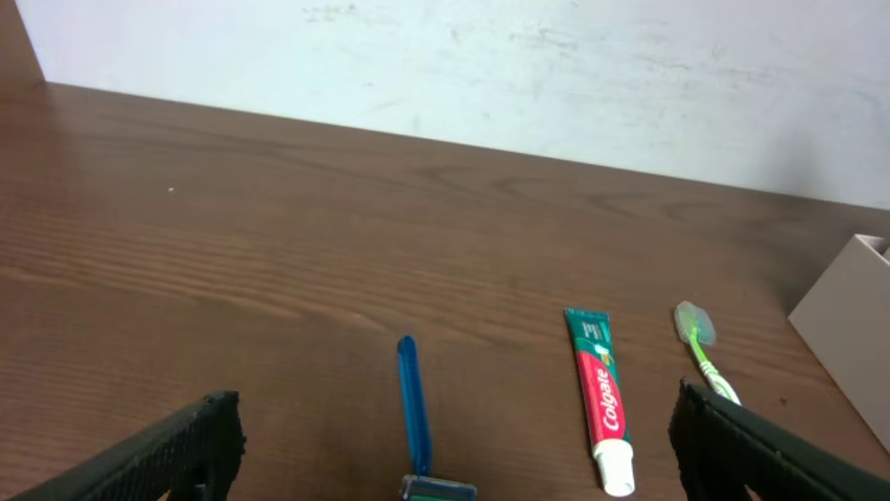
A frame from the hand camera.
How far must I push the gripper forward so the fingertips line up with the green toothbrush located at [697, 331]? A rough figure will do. 8 inches ahead.
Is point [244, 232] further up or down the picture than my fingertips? Point [244, 232] is further up in the picture.
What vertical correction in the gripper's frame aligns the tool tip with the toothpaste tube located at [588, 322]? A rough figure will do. It's 5 inches down.
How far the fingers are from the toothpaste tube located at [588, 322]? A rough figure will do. 11 inches, roughly.
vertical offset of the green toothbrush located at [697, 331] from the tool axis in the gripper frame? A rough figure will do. The gripper should go 5 inches down.
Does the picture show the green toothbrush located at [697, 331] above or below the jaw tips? The green toothbrush located at [697, 331] appears above the jaw tips in the picture.
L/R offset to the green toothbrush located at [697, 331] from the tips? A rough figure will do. Around 8 inches right.
